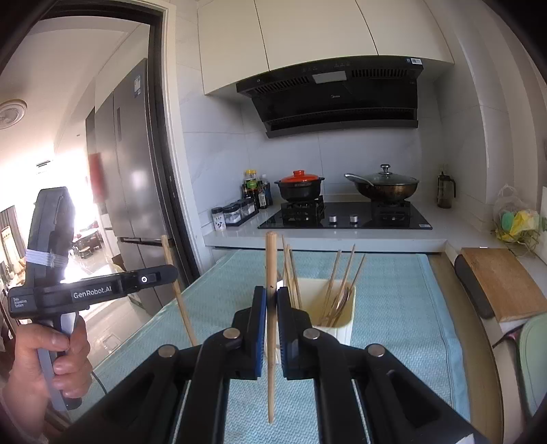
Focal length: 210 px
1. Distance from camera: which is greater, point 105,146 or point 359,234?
point 105,146
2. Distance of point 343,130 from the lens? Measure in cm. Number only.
104.8
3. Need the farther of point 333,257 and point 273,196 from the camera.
point 273,196
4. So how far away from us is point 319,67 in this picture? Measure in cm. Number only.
66.3
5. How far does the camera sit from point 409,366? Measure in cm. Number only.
26.6
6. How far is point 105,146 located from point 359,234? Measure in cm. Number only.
163.7
